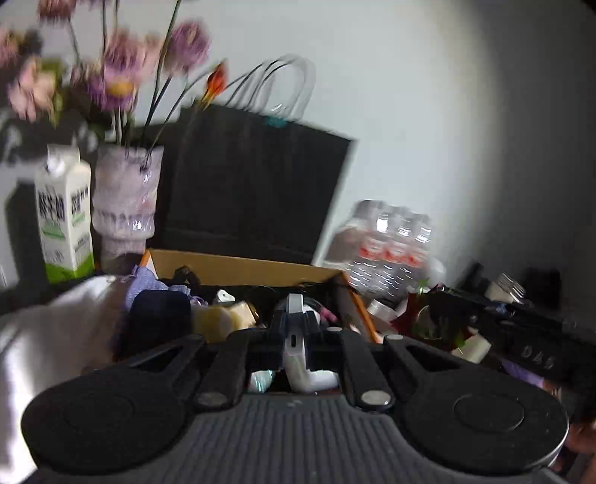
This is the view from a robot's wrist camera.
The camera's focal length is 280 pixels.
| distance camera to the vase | 354 millimeters |
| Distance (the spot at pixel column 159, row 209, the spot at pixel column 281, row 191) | 200 millimeters |
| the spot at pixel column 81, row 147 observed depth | 399 millimeters |
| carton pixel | column 66, row 218 |
